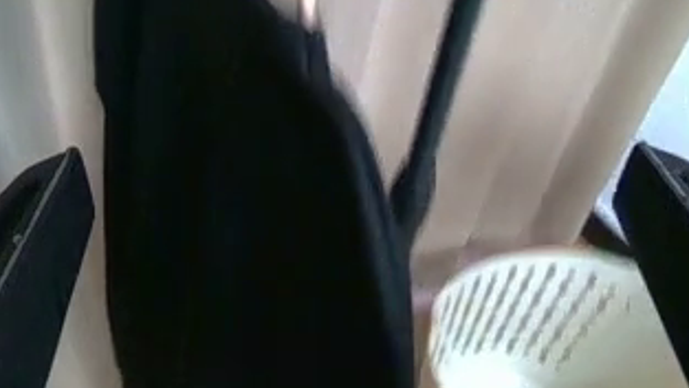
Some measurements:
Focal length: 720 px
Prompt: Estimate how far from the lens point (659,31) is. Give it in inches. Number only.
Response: 43.7

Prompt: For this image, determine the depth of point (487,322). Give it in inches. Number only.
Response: 51.5

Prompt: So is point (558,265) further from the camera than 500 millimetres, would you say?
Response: Yes

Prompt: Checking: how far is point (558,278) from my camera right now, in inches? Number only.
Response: 49.2

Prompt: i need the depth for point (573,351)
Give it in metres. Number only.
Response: 1.323

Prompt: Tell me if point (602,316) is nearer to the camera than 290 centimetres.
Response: Yes

